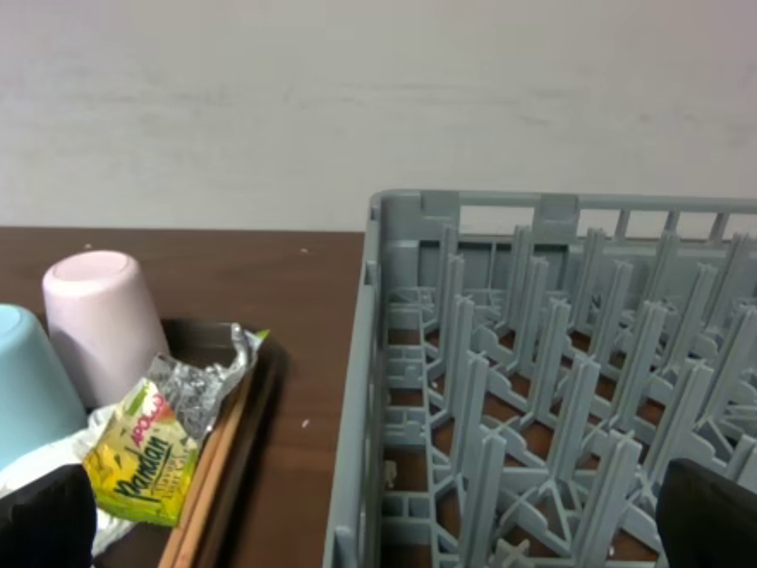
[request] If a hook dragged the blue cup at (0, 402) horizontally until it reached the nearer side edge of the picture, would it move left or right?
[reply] left
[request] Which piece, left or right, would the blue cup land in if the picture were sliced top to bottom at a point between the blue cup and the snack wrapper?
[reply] left
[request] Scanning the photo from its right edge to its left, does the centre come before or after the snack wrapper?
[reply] before
